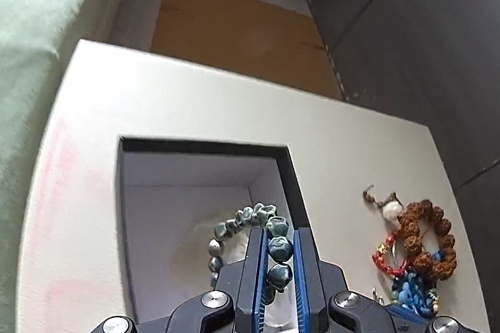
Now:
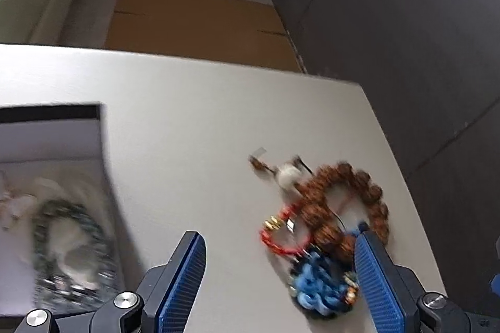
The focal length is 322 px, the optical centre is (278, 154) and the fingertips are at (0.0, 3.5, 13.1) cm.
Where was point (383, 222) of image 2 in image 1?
[452, 250]
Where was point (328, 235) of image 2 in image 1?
[424, 260]
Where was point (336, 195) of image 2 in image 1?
[418, 226]
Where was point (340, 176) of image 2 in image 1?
[424, 211]
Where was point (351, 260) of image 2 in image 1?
[434, 279]
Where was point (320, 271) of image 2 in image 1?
[415, 288]
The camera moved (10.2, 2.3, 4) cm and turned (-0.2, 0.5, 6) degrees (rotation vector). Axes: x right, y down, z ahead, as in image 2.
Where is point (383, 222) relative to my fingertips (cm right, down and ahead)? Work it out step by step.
In image 1: (452, 250)
Lens distortion: too large to triangulate
Depth ≈ 25.5 cm
Right of the camera ≈ 8.8 cm
Down from the camera ≈ 5.7 cm
Offset = (right, down, depth) − fingertips = (8.8, 5.7, 25.5) − (0.0, 3.5, 13.1) = (8.8, 2.2, 12.4) cm
Would the fingertips close on that exact spot? no
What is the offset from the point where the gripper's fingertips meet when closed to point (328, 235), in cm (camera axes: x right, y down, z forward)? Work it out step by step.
In image 1: (424, 260)
Lens distortion: too large to triangulate
Depth ≈ 21.5 cm
Right of the camera ≈ 3.4 cm
Down from the camera ≈ 5.6 cm
Offset = (right, down, depth) − fingertips = (3.4, 5.6, 21.5) − (0.0, 3.5, 13.1) = (3.4, 2.1, 8.4) cm
Would the fingertips close on that exact spot? no
